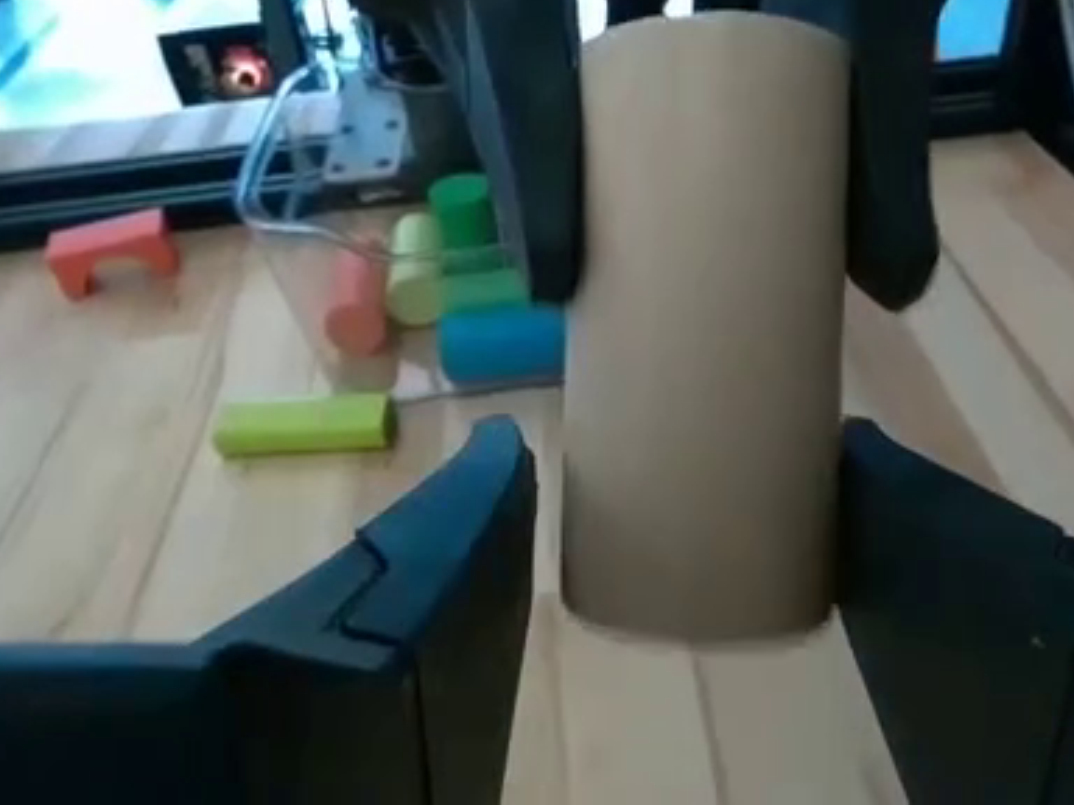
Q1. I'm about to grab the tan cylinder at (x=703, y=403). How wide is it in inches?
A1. 1.1 in.

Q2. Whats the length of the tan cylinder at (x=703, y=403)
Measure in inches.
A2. 2.3 in.

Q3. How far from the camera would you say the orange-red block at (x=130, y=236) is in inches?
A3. 20.0 in.

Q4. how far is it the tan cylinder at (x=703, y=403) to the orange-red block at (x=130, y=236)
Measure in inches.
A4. 19.8 in.

